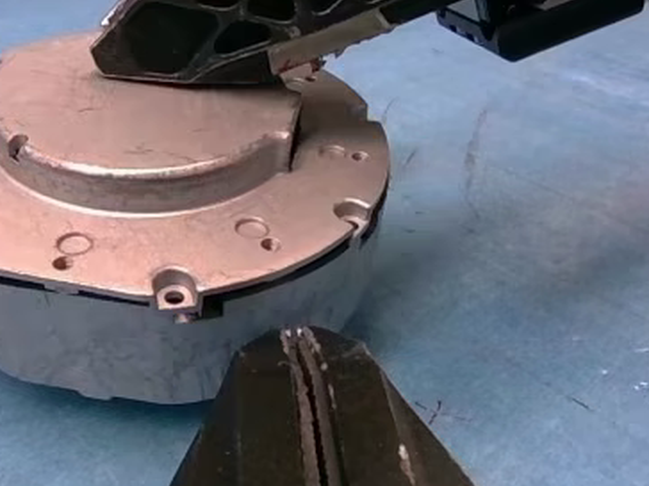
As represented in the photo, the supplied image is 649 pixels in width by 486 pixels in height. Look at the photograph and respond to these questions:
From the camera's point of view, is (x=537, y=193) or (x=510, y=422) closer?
(x=510, y=422)

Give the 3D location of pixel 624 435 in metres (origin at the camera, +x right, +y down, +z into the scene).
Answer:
(0.059, 0.038, 0.146)

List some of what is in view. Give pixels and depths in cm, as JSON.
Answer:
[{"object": "motor housing", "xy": [139, 332], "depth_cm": 10.0}]

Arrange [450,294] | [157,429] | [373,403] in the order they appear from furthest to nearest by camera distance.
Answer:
[450,294] → [157,429] → [373,403]

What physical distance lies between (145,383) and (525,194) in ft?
0.501

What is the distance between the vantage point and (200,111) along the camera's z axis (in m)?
0.121

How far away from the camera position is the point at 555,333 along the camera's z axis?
170 millimetres

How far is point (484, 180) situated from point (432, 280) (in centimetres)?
6.2

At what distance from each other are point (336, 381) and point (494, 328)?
96 millimetres

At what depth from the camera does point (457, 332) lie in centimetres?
16.6

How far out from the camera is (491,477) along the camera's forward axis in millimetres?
132

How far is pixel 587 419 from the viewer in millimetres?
148

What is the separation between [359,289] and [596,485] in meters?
0.056

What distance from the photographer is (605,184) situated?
0.780ft

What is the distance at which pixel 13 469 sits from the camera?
0.117 meters

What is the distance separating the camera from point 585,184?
23.6 cm

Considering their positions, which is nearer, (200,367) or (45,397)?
(200,367)

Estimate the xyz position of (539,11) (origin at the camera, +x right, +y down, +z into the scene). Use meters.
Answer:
(0.037, -0.041, 0.129)
